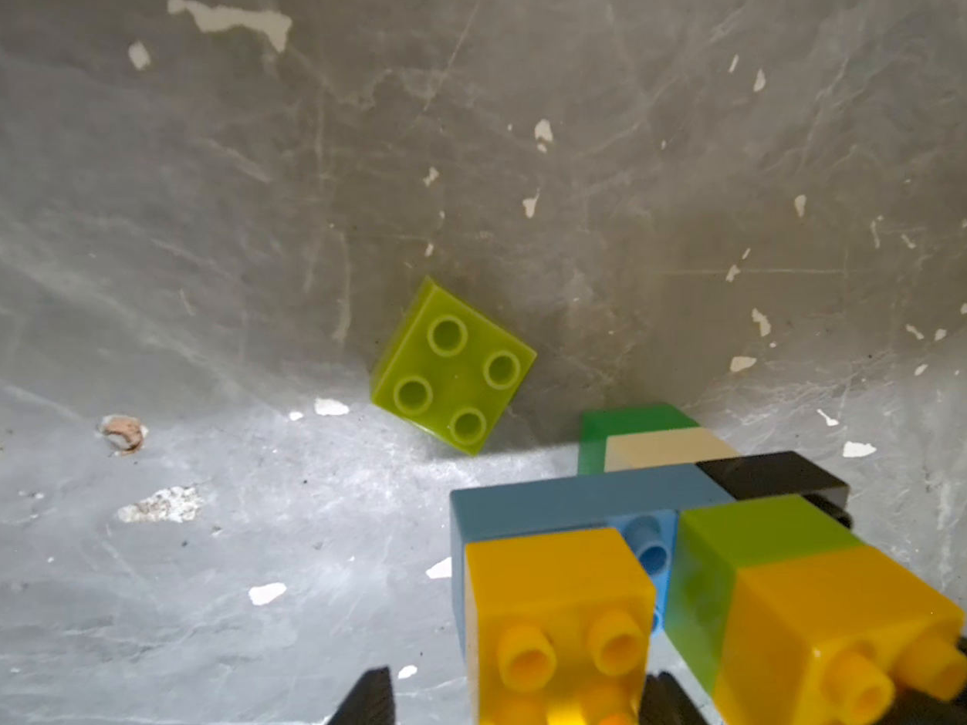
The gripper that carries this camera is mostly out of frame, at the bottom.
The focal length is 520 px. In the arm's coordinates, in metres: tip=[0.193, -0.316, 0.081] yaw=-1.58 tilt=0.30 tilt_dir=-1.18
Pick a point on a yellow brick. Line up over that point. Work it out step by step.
Yellow brick: at (559, 604)
Going straight down, the gripper lands at: (508, 706)
Offset right in the picture ~ 0.008 m
Offset up in the picture ~ 0.022 m
Picture right, in the arm's axes = (cos(yaw), sin(yaw)) = (cos(-1.58), sin(-1.58)) = (-0.009, -1.000)
Picture up, in the arm's axes = (-sin(yaw), cos(yaw)) = (1.000, -0.009)
Move = offset right * picture right + offset up * picture up = 0.008 * (-0.009, -1.000) + 0.022 * (1.000, -0.009) = (0.022, -0.008) m
Goal = tip + move = (0.193, -0.316) + (0.022, -0.008) = (0.215, -0.324) m
Distance to move = sqrt(0.022**2 + (-0.008)**2) = 0.023 m
Already lined up (within 0.02 m)? 0.023 >= 0.02, so no
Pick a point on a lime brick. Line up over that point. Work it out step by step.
Lime brick: at (451, 369)
Going straight down, the gripper lands at: (508, 706)
Offset right in the picture ~ 0.001 m
Offset up in the picture ~ 0.045 m
Picture right, in the arm's axes = (cos(yaw), sin(yaw)) = (cos(-1.58), sin(-1.58)) = (-0.009, -1.000)
Picture up, in the arm's axes = (-sin(yaw), cos(yaw)) = (1.000, -0.009)
Move = offset right * picture right + offset up * picture up = 0.001 * (-0.009, -1.000) + 0.045 * (1.000, -0.009) = (0.045, -0.001) m
Goal = tip + move = (0.193, -0.316) + (0.045, -0.001) = (0.238, -0.317) m
Distance to move = sqrt(0.045**2 + (-0.001)**2) = 0.045 m
Already lined up (within 0.02 m)? 0.045 >= 0.02, so no
